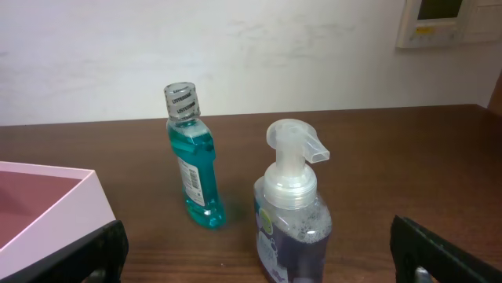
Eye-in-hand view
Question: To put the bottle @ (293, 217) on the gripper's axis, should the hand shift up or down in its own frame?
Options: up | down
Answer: down

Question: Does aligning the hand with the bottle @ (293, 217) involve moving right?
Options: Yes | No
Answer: Yes

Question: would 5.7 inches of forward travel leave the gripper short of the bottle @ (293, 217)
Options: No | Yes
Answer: No

